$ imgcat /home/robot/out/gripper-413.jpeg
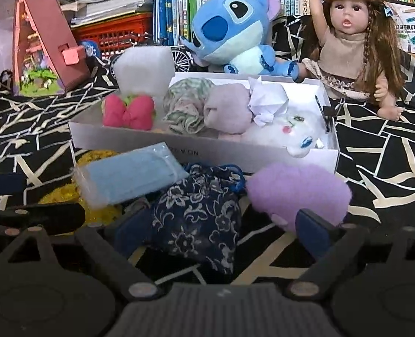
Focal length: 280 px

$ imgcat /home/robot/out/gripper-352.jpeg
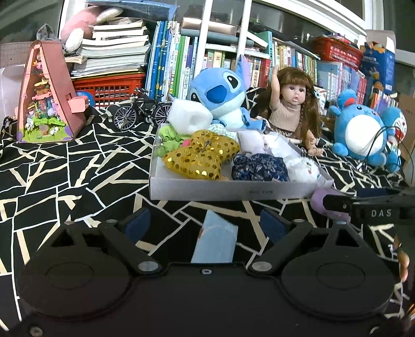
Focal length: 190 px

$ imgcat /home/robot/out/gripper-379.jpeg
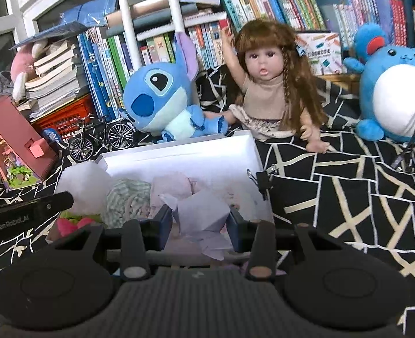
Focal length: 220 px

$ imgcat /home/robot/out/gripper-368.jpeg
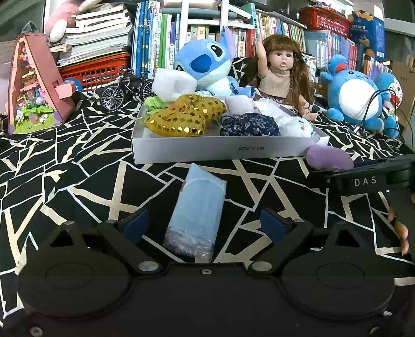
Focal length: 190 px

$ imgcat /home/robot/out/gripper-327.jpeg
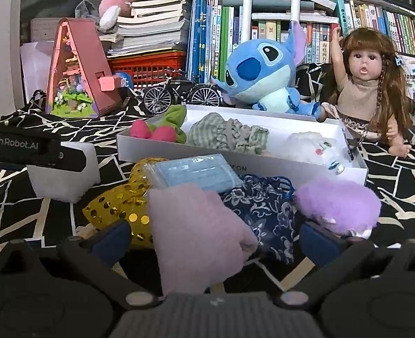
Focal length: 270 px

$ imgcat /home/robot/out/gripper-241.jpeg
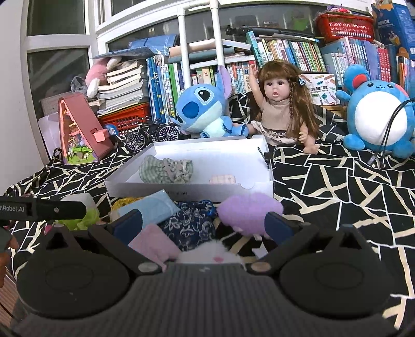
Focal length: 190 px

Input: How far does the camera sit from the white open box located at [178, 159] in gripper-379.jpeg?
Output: It's about 37.4 centimetres away.
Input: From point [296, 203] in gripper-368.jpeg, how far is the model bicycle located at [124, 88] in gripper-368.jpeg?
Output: That's roughly 44.6 centimetres.
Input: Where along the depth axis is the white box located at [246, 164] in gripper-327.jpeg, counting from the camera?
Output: I'd say 27.2 centimetres.
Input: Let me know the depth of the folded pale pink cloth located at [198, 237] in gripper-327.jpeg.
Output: About 13.2 centimetres.
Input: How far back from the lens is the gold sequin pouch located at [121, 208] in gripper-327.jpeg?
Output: 18.2 centimetres.
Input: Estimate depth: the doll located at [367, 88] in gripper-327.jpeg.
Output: Looks like 40.1 centimetres.
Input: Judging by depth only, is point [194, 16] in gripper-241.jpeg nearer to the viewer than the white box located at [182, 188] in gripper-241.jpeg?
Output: no
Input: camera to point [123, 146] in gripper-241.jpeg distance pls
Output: It's 63.7 centimetres away.
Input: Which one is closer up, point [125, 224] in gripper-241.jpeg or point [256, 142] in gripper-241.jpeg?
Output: Point [125, 224] in gripper-241.jpeg is closer.
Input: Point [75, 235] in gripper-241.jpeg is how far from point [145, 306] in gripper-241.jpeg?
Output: That's roughly 5.3 centimetres.
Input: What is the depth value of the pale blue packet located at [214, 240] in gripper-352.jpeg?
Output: Its depth is about 17.0 centimetres.
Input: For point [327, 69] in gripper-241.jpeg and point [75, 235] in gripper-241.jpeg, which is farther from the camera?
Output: Point [327, 69] in gripper-241.jpeg is further away.
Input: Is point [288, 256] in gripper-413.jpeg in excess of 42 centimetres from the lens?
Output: no
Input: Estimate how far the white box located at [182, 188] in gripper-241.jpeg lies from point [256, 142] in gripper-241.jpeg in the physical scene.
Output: It's about 24.2 centimetres.
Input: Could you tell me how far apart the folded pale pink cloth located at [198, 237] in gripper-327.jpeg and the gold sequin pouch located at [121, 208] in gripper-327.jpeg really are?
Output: It's about 7.6 centimetres.
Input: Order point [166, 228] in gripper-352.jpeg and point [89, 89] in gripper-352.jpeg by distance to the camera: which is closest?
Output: Looks like point [166, 228] in gripper-352.jpeg.
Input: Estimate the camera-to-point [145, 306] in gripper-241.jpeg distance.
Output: It's 3.8 centimetres away.
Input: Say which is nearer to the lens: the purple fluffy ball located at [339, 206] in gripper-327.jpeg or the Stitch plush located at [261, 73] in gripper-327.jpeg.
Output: Closer: the purple fluffy ball
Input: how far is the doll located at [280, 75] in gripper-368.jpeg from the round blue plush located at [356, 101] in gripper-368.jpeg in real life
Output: The distance is about 24.6 centimetres.
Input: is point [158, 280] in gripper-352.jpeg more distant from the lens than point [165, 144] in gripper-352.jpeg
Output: no
